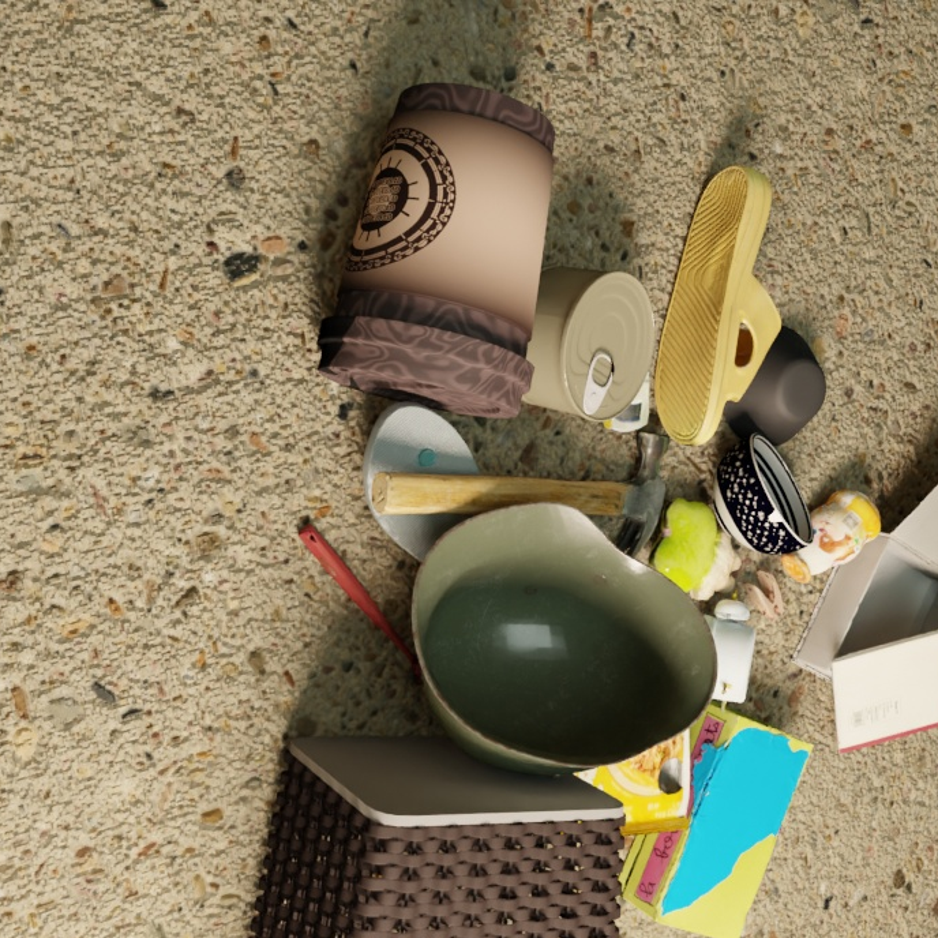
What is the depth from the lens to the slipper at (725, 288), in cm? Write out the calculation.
Edge pixels: (758, 171), (688, 445)
Actual span across the view ≈ 26.2 cm
Apparent span = √((758 − 688)² + (445 − 171)²) = 283 px
Focal length ≈ 1250 px
Depth = focal length × actual span ÷ apparent span = 1250 × 26.2 ÷ 283 = 115.7 cm
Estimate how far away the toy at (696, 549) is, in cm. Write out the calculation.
Edge pixels: (710, 506), (680, 588)
Actual span across the view ≈ 8.5 cm
Apparent span = √((710 − 680)² + (588 − 506)²) = 87 px
Depth = focal length × actual span ÷ apparent span = 1250 × 8.5 ÷ 87 = 122.1 cm
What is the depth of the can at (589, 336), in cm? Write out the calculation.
Edge pixels: (589, 270), (589, 420)
Actual span across the view ≈ 12.9 cm
Apparent span = 420 − 270 = 150 px
Depth = focal length × actual span ÷ apparent span = 1250 × 12.9 ÷ 150 = 107.5 cm
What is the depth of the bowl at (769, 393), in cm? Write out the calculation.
Edge pixels: (807, 342), (740, 438)
Actual span across the view ≈ 11.5 cm
Apparent span = √((807 − 740)² + (438 − 342)²) = 117 px
Depth = focal length × actual span ÷ apparent span = 1250 × 11.5 ÷ 117 = 122.9 cm
